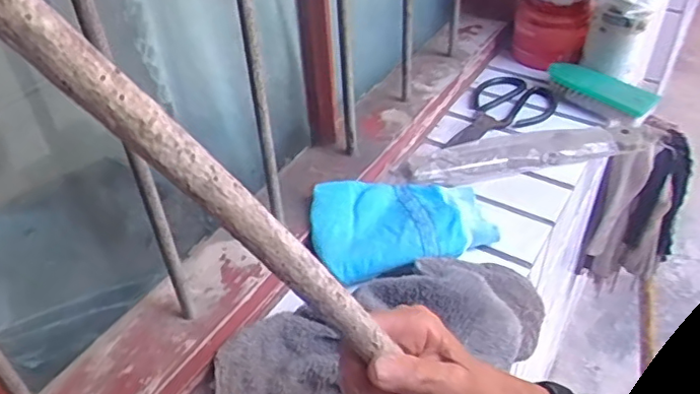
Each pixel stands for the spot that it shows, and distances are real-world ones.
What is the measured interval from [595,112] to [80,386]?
2.135 ft

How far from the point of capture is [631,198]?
3.350 feet

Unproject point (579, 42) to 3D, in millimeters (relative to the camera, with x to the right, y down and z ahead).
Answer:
(313, -211, 814)

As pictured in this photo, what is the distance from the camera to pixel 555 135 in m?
0.721

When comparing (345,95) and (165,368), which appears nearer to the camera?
(165,368)

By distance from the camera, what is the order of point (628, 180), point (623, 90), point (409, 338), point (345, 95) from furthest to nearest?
point (628, 180) → point (623, 90) → point (345, 95) → point (409, 338)

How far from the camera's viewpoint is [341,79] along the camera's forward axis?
0.617 metres

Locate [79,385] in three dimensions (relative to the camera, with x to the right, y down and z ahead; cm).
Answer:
(-20.7, 14.4, 45.8)

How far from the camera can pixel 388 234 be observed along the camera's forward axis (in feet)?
1.891

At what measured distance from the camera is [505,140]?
0.712m

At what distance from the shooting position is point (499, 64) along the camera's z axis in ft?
2.866

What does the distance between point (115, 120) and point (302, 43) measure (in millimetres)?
436

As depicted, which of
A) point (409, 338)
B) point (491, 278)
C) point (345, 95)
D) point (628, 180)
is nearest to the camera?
point (409, 338)

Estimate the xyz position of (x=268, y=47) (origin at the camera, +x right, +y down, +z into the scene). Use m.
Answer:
(-0.084, -0.155, 0.618)

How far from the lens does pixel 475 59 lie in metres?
0.838

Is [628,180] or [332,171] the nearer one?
[332,171]

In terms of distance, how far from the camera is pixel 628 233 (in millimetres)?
1072

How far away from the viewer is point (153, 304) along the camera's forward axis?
1.693 feet

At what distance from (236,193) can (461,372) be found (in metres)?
0.170

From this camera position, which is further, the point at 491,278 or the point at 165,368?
the point at 491,278

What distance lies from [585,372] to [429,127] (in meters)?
1.468

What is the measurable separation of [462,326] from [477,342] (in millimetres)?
18

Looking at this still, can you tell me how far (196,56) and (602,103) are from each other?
50.0 centimetres
